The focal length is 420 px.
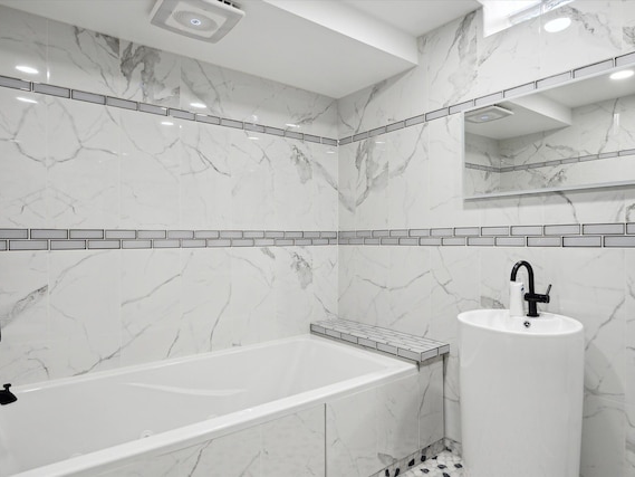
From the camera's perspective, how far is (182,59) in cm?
236

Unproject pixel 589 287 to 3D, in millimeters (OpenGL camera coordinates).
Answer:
(1161, -209, -1805)

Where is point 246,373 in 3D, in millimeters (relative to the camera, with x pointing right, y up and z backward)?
(-420, -794, -2469)

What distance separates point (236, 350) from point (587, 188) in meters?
1.98

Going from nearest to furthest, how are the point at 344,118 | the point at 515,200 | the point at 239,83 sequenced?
the point at 515,200
the point at 239,83
the point at 344,118

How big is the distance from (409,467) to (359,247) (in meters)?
1.36

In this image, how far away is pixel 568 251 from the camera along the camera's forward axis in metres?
1.87

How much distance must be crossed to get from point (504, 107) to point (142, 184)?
1880 millimetres

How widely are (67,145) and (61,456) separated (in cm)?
141

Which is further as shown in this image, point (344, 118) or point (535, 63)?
point (344, 118)

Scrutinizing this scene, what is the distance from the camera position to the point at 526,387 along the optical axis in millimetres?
1568

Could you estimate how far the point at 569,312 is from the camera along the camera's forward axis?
1.87m

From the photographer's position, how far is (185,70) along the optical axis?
2.37m

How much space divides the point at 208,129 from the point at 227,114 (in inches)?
6.6

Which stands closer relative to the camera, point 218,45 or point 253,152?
point 218,45

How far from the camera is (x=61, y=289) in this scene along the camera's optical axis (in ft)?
6.52

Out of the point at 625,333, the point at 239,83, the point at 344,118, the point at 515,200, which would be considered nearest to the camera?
the point at 625,333

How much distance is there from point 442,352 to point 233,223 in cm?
141

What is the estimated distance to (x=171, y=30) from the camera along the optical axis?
2036 millimetres

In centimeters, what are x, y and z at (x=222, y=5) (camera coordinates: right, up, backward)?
(-41, 101, -181)

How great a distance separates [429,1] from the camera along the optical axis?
2140 millimetres

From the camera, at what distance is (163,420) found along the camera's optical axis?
2112 millimetres

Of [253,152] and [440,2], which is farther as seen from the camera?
[253,152]
